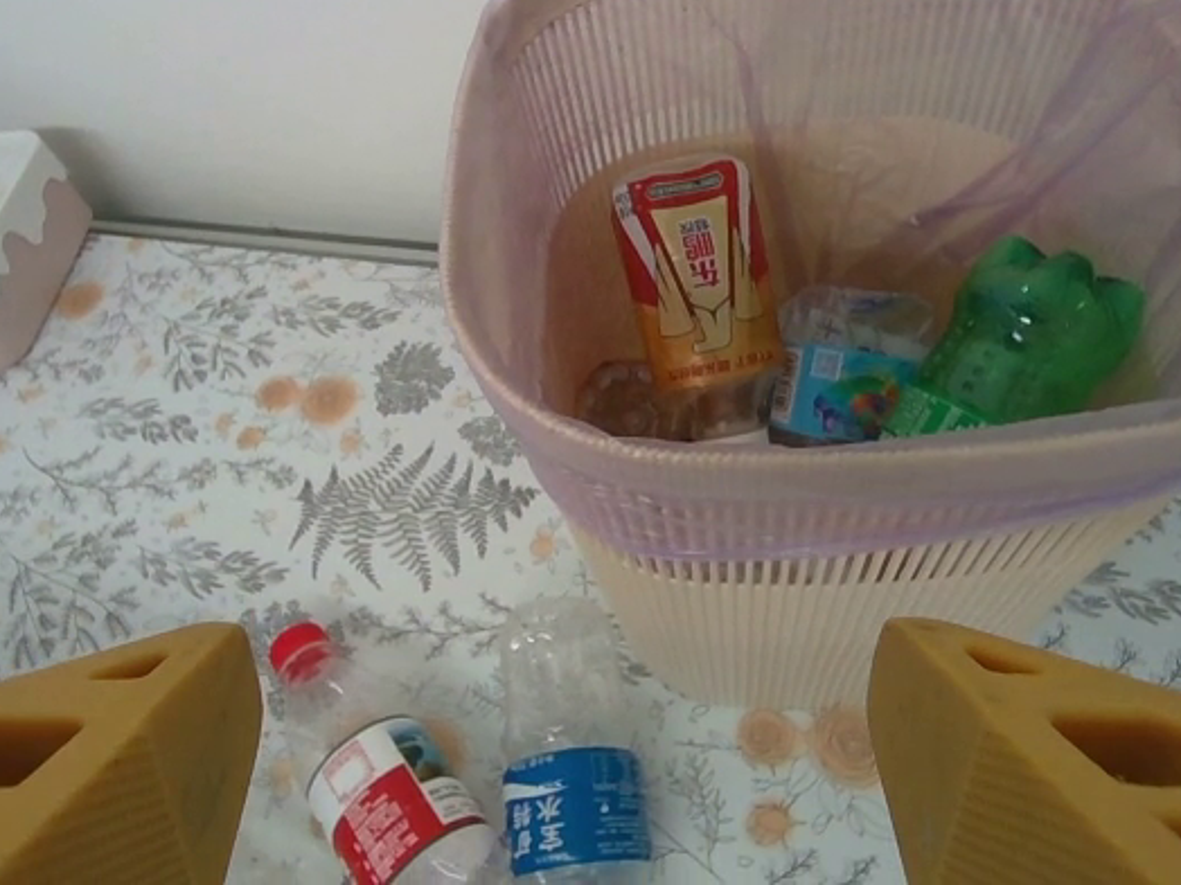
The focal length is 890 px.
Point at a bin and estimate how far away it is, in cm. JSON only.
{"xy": [945, 61], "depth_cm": 37.7}
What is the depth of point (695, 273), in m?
0.358
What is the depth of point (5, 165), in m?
0.702
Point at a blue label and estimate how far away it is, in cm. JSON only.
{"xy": [573, 800], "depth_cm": 38.4}
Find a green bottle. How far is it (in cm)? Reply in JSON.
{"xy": [1040, 327], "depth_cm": 32.1}
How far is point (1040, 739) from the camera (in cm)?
6.7
